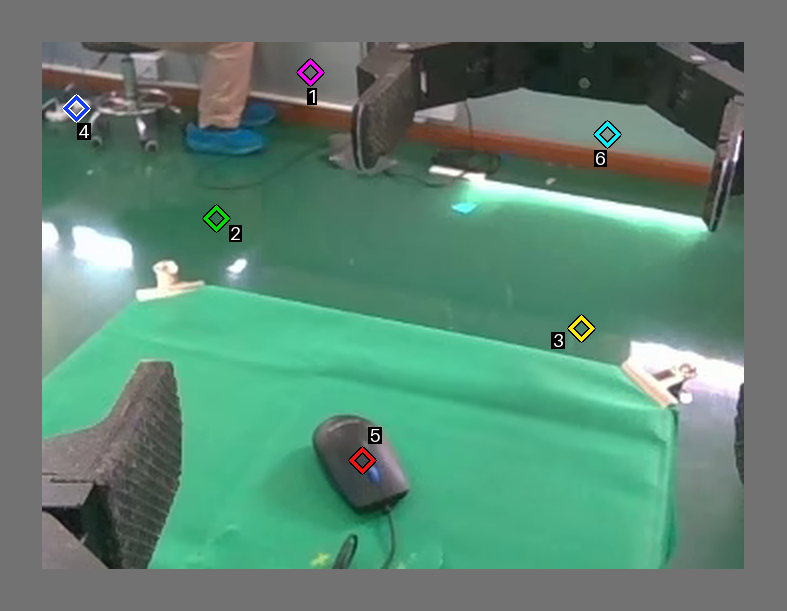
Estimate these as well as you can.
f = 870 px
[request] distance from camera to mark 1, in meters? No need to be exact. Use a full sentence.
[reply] Relative to the camera, mark 1 sits at a depth of 3.6 meters.
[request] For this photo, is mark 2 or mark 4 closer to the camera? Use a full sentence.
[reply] Between mark 2 and mark 4, the lens is nearest to mark 2.
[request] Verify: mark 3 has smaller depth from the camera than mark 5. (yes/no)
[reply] no
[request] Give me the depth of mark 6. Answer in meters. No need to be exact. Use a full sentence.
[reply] Mark 6 is at a depth of 3.3 meters.
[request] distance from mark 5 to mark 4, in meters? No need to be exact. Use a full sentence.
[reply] The vector from mark 5 to mark 4 has a length of 3.5 meters.
